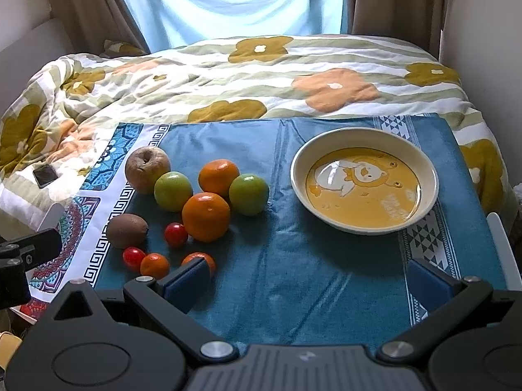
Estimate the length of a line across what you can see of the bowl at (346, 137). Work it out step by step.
Real size ~ 20.0 cm
Edges: (291, 181), (438, 181)
Apparent size = 438 - 291 = 147 px
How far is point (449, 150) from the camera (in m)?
0.478
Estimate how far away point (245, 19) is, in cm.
155.1
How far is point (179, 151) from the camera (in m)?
0.512
